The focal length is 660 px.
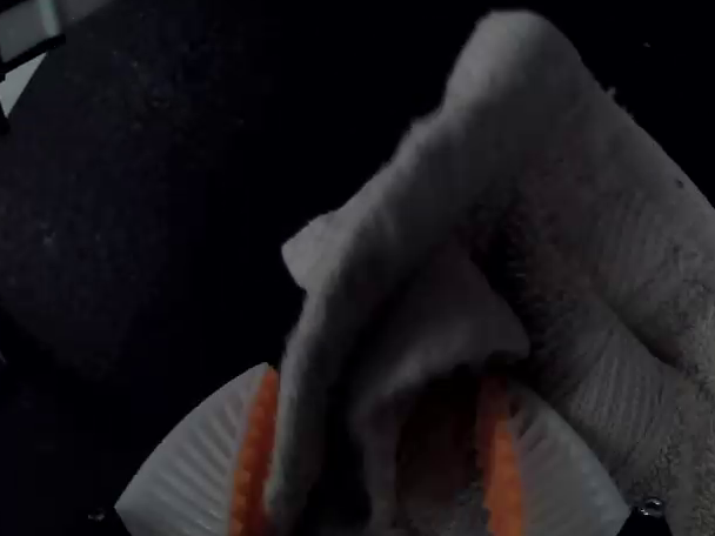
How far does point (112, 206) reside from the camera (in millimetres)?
286

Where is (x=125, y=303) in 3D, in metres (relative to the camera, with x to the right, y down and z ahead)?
(-0.101, 0.015, 0.268)

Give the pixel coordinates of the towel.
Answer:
[545,156]

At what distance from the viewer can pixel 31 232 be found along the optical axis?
321 mm

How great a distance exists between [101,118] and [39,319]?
110 millimetres

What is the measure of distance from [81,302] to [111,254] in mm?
29

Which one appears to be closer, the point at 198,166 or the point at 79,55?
the point at 198,166

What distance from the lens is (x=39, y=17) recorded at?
0.464 ft

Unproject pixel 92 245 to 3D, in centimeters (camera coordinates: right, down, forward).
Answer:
(-12.7, -1.1, 28.8)

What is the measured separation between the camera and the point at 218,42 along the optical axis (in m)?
0.276

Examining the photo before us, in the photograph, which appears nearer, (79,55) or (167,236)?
(167,236)

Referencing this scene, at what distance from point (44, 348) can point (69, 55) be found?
0.589 ft

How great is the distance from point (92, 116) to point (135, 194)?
71mm

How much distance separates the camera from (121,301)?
269 mm

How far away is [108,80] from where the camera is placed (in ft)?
1.025

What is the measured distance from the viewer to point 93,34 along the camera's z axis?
334mm

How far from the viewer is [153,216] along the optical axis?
27.1 cm
